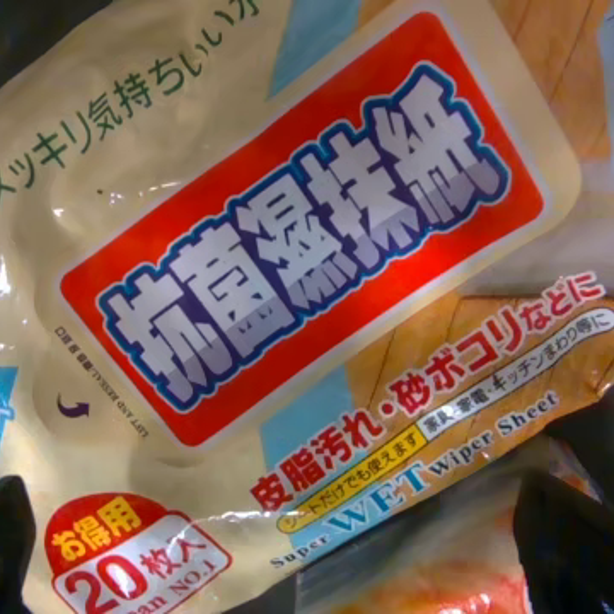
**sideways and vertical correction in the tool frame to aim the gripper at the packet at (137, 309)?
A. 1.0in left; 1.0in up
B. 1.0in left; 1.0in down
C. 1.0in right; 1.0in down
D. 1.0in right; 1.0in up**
A

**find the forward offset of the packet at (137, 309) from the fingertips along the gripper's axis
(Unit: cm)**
2.4cm

